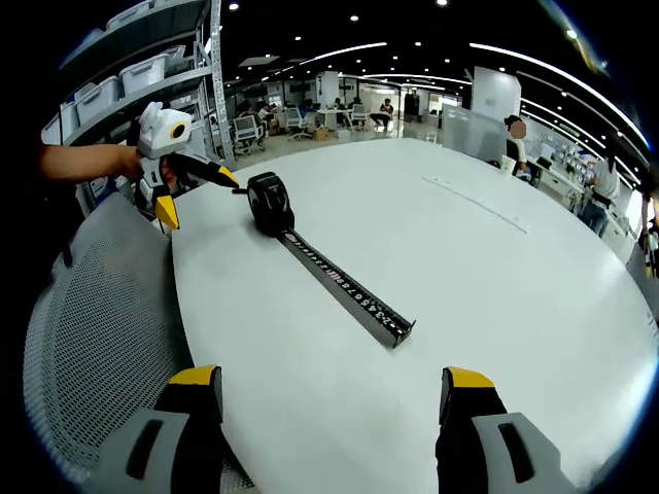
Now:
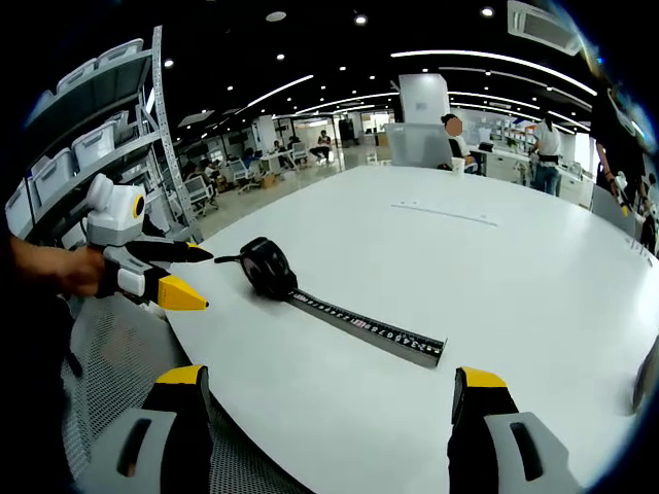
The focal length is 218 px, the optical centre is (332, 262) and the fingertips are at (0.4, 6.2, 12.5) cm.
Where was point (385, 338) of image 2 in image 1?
[352, 298]
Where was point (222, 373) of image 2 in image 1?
[198, 296]
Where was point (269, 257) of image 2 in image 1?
[269, 190]
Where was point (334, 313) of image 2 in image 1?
[314, 259]
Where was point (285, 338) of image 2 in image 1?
[266, 275]
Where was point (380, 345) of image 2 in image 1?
[345, 304]
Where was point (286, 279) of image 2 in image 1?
[283, 216]
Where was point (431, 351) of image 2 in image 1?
[393, 329]
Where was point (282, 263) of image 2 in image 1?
[281, 199]
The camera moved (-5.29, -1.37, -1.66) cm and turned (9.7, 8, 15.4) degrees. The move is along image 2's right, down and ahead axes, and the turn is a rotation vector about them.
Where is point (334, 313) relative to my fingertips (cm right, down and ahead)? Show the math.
In image 1: (314, 259)
Lens distortion: small
Without the rotation = (314, 259) rotated by (-9.7, -8, -15.4) degrees = (288, 305)
Shift in x = 288 - 334 = -46 px
Pixels from centre = 288 - 332 = -44 px
Depth = (focal length * move right - pixels from centre * move ahead) / shift = (218 * (-5.29) - (-44) * (-1.66)) / (-46) = (-1153.22 - 73.04) / (-46) = -1226.26 / (-46) = 26.7 cm
Right of the camera = (x - centre x) * depth / focal length = (334 - 332) * 26.7 / 218 = 0.2 cm
Down from the camera = (y - centre y) * depth / focal length = (313 - 262) * 26.7 / 218 = 6.2 cm
From the fingertips = (right, down, depth) - fingertips = (0.2, 6.2, 26.7) - (0.4, 6.2, 12.5) = (-0.2, 0.0, 14.2) cm
Between the fingers? no
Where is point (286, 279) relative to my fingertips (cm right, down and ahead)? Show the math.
In image 1: (283, 216)
Lens distortion: small
Without the rotation = (283, 216) rotated by (-9.7, -8, -15.4) degrees = (245, 271)
Shift in x = 245 - 286 = -41 px
Pixels from centre = 245 - 332 = -87 px
Depth = (focal length * move right - pixels from centre * move ahead) / shift = (218 * (-5.29) - (-87) * (-1.66)) / (-41) = (-1153.22 - 144.42) / (-41) = -1297.64 / (-41) = 31.6 cm
Right of the camera = (x - centre x) * depth / focal length = (286 - 332) * 31.6 / 218 = -6.7 cm
Down from the camera = (y - centre y) * depth / focal length = (279 - 262) * 31.6 / 218 = 2.5 cm
From the fingertips = (right, down, depth) - fingertips = (-6.7, 2.5, 31.6) - (0.4, 6.2, 12.5) = (-7.1, -3.7, 19.1) cm
Between the fingers? no
